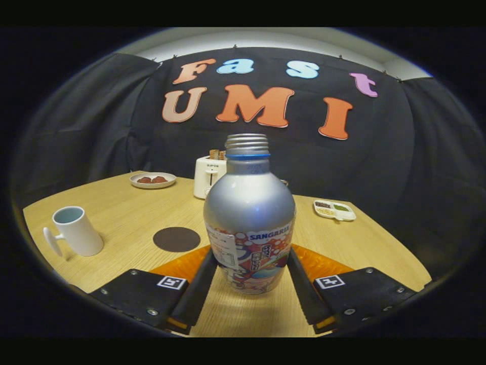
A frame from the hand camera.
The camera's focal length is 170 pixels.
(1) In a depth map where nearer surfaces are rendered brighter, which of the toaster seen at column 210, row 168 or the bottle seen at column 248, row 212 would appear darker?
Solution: The toaster
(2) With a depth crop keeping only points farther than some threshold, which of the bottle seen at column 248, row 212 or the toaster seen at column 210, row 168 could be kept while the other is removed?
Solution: The toaster
